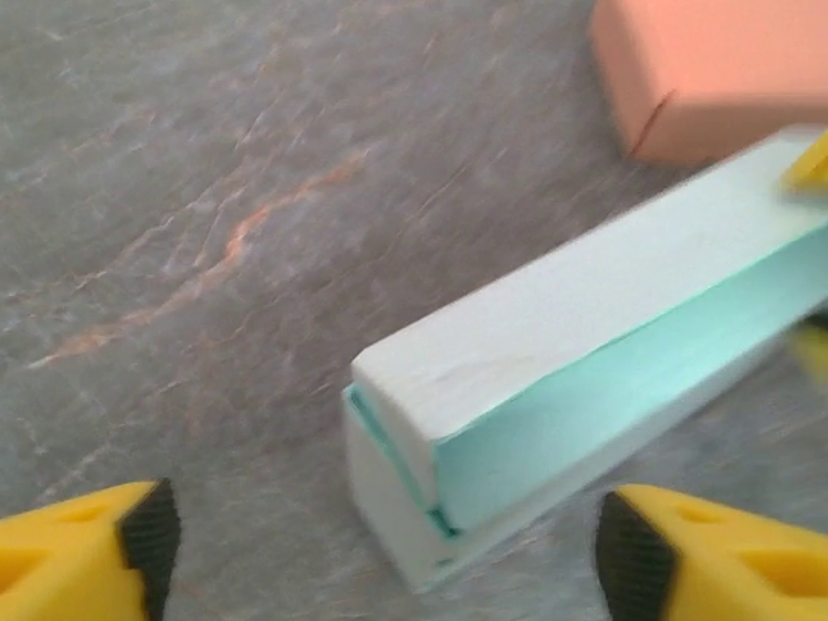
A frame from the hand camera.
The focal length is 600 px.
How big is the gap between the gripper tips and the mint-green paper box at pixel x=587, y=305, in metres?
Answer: 0.063 m.
